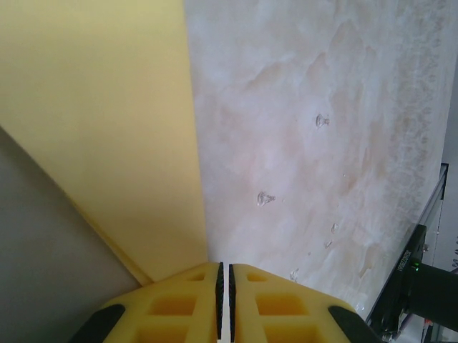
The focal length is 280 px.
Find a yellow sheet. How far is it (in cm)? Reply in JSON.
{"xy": [96, 96], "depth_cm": 5.8}
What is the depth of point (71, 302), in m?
0.064
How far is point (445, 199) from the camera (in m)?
0.562
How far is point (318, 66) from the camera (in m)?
0.126
